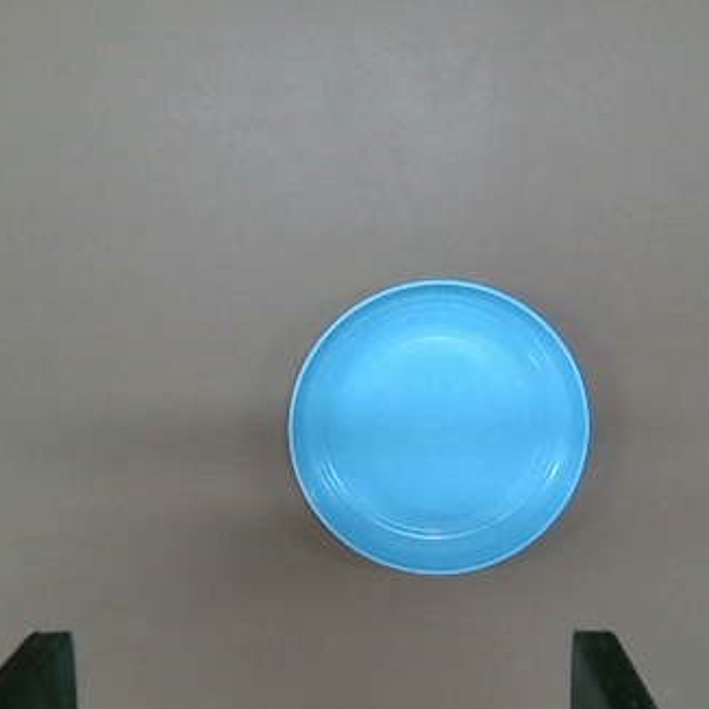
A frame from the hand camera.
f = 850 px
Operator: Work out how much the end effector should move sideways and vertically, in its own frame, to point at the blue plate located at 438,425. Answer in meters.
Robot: 0.050 m to the right and 0.037 m down
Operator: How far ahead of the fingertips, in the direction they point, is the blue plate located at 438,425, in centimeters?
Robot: 40.5 cm
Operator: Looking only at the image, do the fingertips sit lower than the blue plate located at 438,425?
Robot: yes
